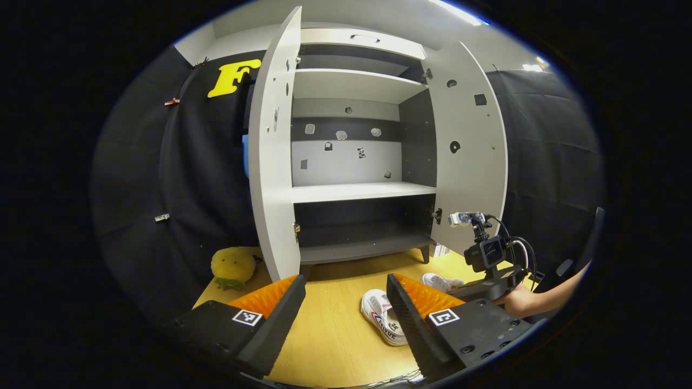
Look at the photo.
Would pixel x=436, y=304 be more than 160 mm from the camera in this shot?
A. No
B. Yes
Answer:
A
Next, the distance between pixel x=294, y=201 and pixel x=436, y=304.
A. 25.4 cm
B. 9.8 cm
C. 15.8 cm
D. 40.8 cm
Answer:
D
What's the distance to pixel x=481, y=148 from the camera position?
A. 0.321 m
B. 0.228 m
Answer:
A
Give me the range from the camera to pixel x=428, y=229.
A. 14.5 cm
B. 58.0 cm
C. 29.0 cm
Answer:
B
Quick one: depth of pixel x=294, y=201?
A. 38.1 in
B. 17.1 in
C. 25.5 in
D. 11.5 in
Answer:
B
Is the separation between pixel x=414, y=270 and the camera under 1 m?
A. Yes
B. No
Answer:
A
